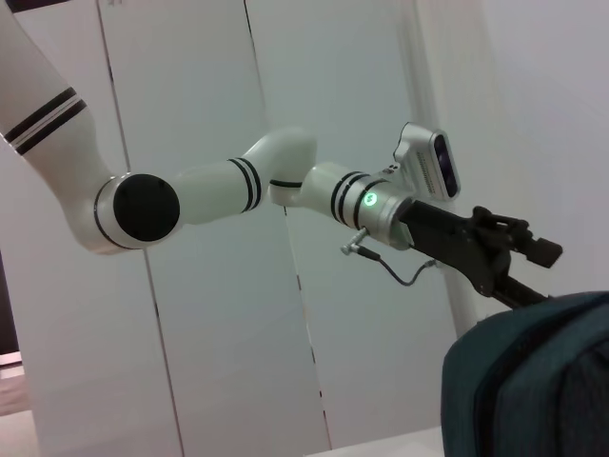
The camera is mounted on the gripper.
Looking through the camera, point <229, 368> is about 1.6 m away.
Looking through the camera, point <363, 166> is about 1.5 m away.
Looking through the camera, point <518, 122> is about 1.0 m away.
Looking through the camera, point <524, 17> is about 1.0 m away.
Looking through the camera, point <190, 100> is about 1.6 m away.
Looking through the camera, point <233, 138> is about 1.6 m away.
